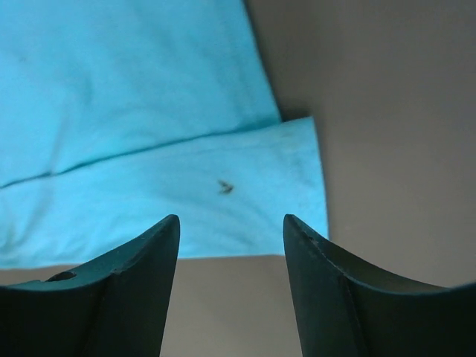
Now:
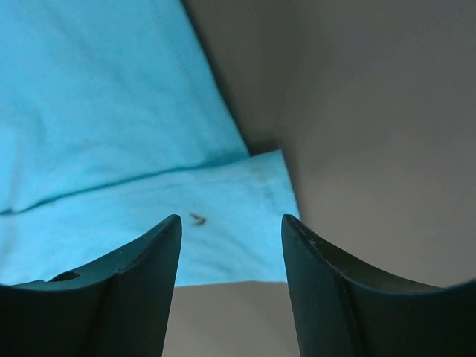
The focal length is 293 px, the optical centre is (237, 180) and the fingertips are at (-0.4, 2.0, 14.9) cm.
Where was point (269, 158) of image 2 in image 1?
[300, 124]
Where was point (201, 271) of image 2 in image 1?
[223, 242]
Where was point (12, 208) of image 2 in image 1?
[51, 170]
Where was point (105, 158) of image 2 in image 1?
[145, 122]
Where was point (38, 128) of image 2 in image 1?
[86, 90]
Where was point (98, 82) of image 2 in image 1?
[148, 46]
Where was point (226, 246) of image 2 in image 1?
[250, 216]
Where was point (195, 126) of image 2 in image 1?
[233, 91]
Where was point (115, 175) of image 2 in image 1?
[152, 139]
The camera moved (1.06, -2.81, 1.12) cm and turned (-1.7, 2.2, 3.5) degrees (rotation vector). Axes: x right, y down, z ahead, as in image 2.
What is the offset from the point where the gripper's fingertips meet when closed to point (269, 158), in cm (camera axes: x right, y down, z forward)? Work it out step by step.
Match in image 1: (300, 124)
Lens distortion: small
With the camera's turn undone = (300, 124) rotated by (1.7, -2.2, -3.5) degrees = (285, 112)
Shift in y = 112 - 158 = -46 px
Pixels from centre = 112 - 180 = -68 px
Depth = (focal length × move down - pixels from centre × move ahead) / shift = (293 × (-2.81) - (-68) × 1.12) / (-46) = (-823.33 - (-76.16)) / (-46) = -747.17 / (-46) = 16.2 cm
Right of the camera = (x - centre x) × depth / focal length = (269 - 237) × 16.2 / 293 = 1.8 cm
Down from the camera = (y - centre y) × depth / focal length = (158 - 180) × 16.2 / 293 = -1.2 cm
Offset = (right, down, depth) - fingertips = (1.8, -1.2, 16.2) - (-0.4, 2.0, 14.9) = (2.2, -3.2, 1.3) cm
If I closed now, would that point be between the fingertips? no
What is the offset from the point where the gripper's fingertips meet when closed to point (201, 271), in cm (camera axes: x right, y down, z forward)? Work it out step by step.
Match in image 1: (223, 242)
Lens distortion: small
With the camera's turn undone = (223, 242) rotated by (1.7, -2.2, -3.5) degrees = (215, 234)
Shift in y = 234 - 271 = -37 px
Pixels from centre = 234 - 180 = 54 px
Depth = (focal length × move down - pixels from centre × move ahead) / shift = (293 × (-2.81) - 54 × 1.12) / (-37) = (-823.33 - 60.48) / (-37) = -883.81 / (-37) = 23.9 cm
Right of the camera = (x - centre x) × depth / focal length = (201 - 237) × 23.9 / 293 = -2.9 cm
Down from the camera = (y - centre y) × depth / focal length = (271 - 180) × 23.9 / 293 = 7.4 cm
Offset = (right, down, depth) - fingertips = (-2.9, 7.4, 23.9) - (-0.4, 2.0, 14.9) = (-2.5, 5.4, 9.0) cm
If I closed now, would that point be between the fingertips? no
